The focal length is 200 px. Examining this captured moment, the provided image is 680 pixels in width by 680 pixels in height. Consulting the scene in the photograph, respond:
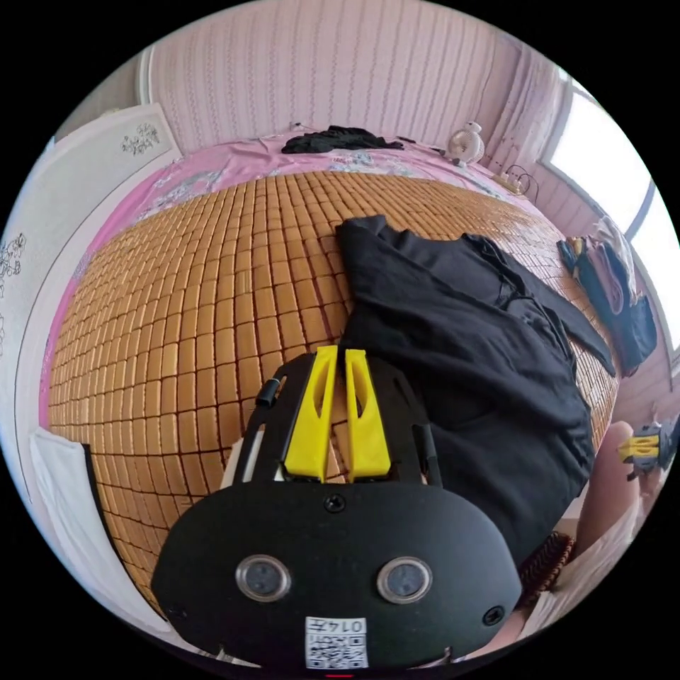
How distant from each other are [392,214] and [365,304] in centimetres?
24.6

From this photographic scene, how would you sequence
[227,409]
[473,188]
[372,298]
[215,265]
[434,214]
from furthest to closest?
[473,188] > [434,214] > [215,265] > [372,298] > [227,409]

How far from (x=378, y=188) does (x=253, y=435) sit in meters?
0.52

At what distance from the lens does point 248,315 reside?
197 millimetres

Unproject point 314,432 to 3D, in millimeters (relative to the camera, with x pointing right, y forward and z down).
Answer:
(-11, 71, 33)

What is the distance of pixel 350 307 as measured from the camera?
21.0 centimetres

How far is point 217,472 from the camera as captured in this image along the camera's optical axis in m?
0.13

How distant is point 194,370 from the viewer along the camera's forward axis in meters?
0.17

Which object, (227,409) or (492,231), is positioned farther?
(492,231)

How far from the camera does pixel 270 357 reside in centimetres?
17.9

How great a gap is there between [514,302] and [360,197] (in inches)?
13.41

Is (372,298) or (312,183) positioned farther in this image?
(312,183)

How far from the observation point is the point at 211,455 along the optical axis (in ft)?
0.45

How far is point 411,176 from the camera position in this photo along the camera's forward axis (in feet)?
1.50

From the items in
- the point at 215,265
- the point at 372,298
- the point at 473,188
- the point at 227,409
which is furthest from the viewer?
the point at 473,188

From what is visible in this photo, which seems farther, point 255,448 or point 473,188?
point 473,188

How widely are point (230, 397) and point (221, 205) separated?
0.41 meters

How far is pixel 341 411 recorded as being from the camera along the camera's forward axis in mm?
159

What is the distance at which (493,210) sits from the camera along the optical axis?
0.44 metres

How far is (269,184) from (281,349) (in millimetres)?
424

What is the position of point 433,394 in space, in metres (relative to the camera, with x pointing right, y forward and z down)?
(0.079, 0.158, 0.042)

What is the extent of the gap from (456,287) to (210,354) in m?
0.30

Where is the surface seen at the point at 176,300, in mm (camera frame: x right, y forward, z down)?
(-214, 200, -58)
